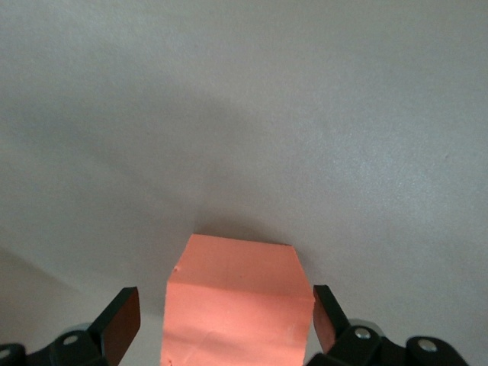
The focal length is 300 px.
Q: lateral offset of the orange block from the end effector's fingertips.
Right: 0.8 cm
